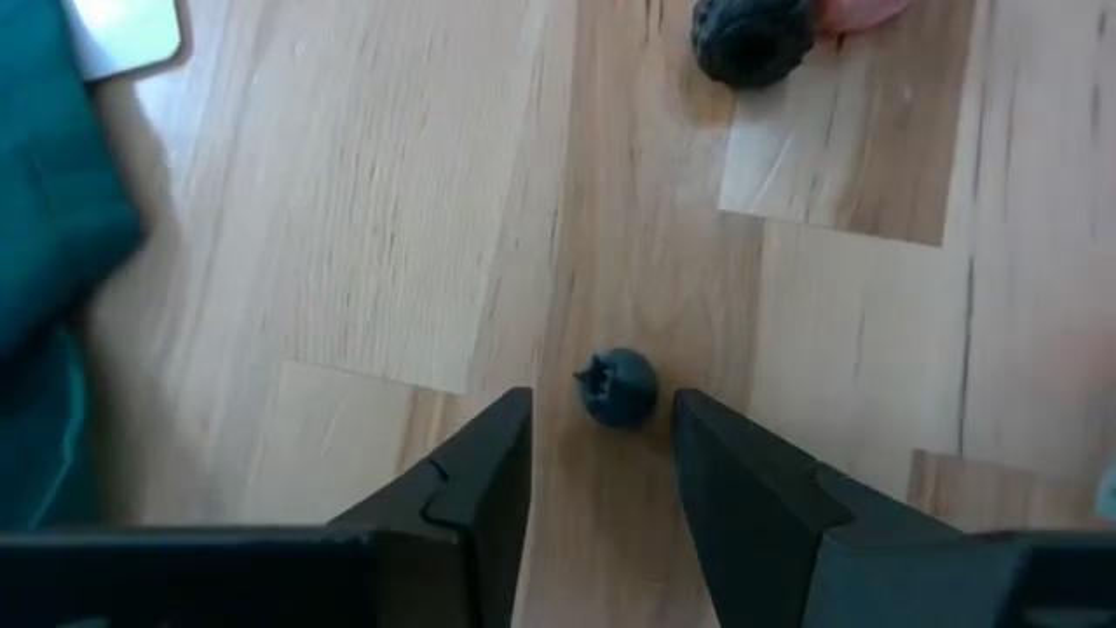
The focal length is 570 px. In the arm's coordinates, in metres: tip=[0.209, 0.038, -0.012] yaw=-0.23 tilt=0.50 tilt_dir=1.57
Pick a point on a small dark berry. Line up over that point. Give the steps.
Small dark berry: at (614, 384)
Where the gripper would land: (614, 417)
Error right in the image ≈ 0.001 m
Error up in the image ≈ 0.006 m
Image right, in the arm's axes = (cos(yaw), sin(yaw)) = (cos(-0.23), sin(-0.23)) = (0.974, -0.228)
Image up, in the arm's axes = (-sin(yaw), cos(yaw)) = (0.228, 0.974)
Move = error right * image right + error up * image up = 0.001 * (0.974, -0.228) + 0.006 * (0.228, 0.974) = (0.002, 0.006) m
New position = tip + move = (0.209, 0.038) + (0.002, 0.006) = (0.211, 0.044) m
Length of the move = sqrt(0.002^2 + 0.006^2) = 0.006 m
Lined up already (within 0.02 m)? 0.006 < 0.02, so yes
